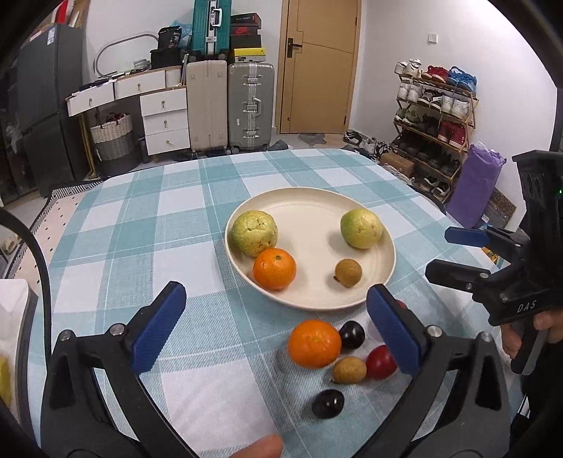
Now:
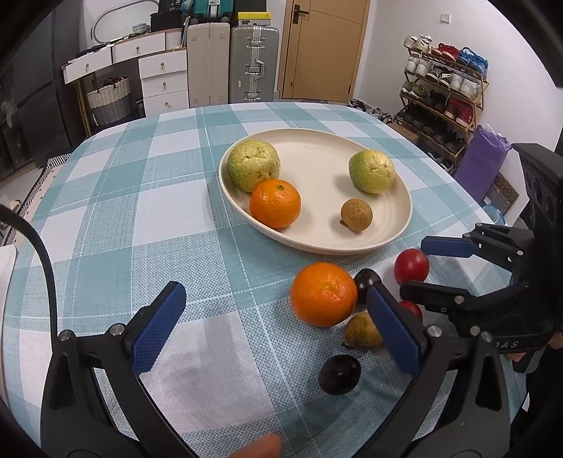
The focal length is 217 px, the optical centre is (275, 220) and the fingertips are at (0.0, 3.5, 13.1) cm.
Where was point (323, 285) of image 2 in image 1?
[312, 339]
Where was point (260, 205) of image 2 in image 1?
[262, 273]
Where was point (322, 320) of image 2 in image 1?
[313, 364]
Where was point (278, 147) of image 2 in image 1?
[275, 211]
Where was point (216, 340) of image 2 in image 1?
[228, 381]
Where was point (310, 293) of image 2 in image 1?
[303, 345]
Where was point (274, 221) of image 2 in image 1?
[274, 285]
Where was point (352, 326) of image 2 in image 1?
[337, 368]
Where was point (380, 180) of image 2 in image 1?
[367, 239]
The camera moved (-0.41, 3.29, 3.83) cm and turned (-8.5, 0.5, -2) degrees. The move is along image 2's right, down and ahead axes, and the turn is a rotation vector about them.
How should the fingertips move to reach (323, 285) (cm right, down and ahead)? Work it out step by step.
In image 1: (312, 339)
Lens distortion: too large to triangulate
Depth by eye ≈ 13.0 cm
Right of the camera ≈ 3.0 cm
Down from the camera ≈ 4.1 cm
From the fingertips = (right, down, depth) - fingertips = (3.0, 4.1, 13.0) - (0.0, 3.5, 13.1) = (3.0, 0.6, -0.1) cm
Would closing now pinch that exact spot? maybe
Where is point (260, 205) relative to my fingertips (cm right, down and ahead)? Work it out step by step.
In image 1: (262, 273)
Lens distortion: small
Without the rotation = (262, 273) rotated by (8.5, -0.5, 2) degrees = (259, 239)
Parallax in y = 239 - 205 = 34 px
Pixels from centre = 239 - 220 = 19 px
Depth = (focal length × move down - pixels from centre × move ahead) / parallax = (217 × 3.29 - 19 × 3.83) / 34 = (713.93 - 72.77) / 34 = 641.16 / 34 = 18.9 cm
Right of the camera = (x - centre x) × depth / focal length = (260 - 275) × 18.9 / 217 = -1.3 cm
Down from the camera = (y - centre y) × depth / focal length = (205 - 220) × 18.9 / 217 = -1.3 cm
From the fingertips = (right, down, depth) - fingertips = (-1.3, -1.3, 18.9) - (0.0, 3.5, 13.1) = (-1.3, -4.8, 5.8) cm
Would closing now pinch that exact spot? no
